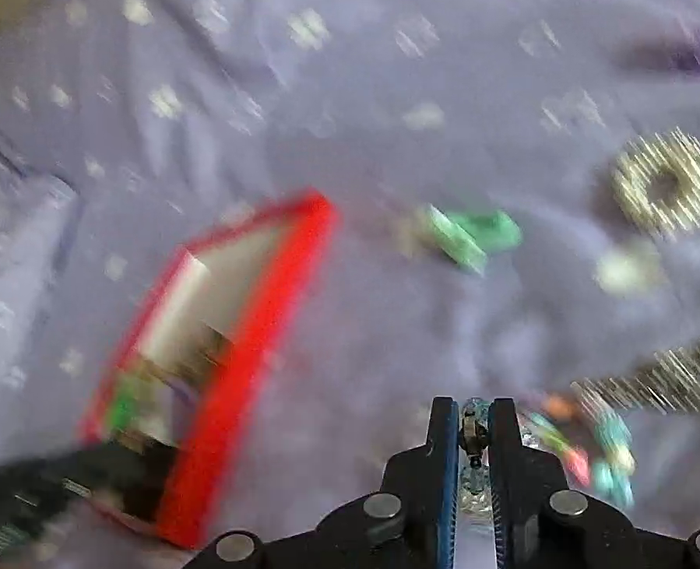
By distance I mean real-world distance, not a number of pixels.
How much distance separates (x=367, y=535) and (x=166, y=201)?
2.186 ft

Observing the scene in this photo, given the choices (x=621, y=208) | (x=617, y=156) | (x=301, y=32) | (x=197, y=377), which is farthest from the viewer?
(x=301, y=32)

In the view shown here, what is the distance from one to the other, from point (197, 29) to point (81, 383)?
18.27 inches

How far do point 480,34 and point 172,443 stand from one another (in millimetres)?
478

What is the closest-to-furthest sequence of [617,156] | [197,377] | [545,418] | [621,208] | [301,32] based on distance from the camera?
[545,418], [621,208], [617,156], [197,377], [301,32]

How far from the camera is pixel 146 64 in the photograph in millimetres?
610

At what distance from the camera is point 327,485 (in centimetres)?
22.2

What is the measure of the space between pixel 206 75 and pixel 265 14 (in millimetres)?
118

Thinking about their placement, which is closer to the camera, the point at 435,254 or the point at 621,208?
the point at 621,208

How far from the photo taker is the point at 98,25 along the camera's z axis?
23.36 inches

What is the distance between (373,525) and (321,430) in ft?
0.608

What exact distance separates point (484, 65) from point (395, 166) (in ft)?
0.495

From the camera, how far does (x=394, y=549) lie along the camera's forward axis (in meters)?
0.072

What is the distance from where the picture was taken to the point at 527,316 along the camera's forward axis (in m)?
0.227

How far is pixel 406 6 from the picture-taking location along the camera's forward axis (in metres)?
0.494

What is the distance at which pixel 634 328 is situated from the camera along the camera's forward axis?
18.5 cm

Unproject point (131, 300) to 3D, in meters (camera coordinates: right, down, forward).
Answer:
(-0.274, 0.019, 0.552)

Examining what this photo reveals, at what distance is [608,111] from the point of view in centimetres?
29.3

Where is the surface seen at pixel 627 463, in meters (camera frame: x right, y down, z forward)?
(0.099, 0.068, 0.146)

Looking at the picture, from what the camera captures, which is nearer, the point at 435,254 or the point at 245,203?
the point at 435,254

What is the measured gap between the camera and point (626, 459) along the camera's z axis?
147 millimetres

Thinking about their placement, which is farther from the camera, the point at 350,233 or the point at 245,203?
the point at 245,203

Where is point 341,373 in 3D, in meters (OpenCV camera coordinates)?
(-0.006, 0.051, 0.276)
